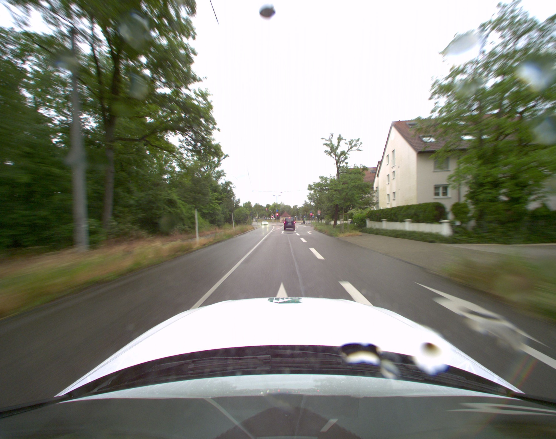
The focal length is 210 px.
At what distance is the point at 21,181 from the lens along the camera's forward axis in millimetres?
9120

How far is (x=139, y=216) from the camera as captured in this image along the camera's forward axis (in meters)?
17.4

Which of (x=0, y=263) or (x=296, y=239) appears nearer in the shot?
(x=0, y=263)

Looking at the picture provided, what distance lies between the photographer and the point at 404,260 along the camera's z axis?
7.75 meters

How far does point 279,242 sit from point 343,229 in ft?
28.2

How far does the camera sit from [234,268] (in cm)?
652

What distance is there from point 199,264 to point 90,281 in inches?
109

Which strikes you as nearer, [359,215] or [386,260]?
[386,260]

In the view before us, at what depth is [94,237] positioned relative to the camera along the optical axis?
11.6m

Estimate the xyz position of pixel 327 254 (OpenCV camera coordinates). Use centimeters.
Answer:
(195, 151, 892)

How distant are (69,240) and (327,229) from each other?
19.7 meters

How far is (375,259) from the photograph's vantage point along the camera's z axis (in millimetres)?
8064

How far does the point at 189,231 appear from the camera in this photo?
22531mm

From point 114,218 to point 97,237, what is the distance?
3.80m

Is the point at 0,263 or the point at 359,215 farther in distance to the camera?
the point at 359,215

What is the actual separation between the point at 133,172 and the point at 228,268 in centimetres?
1620

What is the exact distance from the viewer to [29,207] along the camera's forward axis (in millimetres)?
10128

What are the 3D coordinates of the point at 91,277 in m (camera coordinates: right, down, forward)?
(-5.12, 1.56, 5.59)

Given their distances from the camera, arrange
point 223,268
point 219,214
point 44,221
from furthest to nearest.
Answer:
point 219,214, point 44,221, point 223,268

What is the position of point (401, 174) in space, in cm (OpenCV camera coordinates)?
(1409, -511, 2451)

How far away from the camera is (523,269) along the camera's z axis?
4352 mm

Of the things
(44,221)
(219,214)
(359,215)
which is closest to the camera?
(44,221)

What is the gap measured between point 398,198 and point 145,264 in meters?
26.7
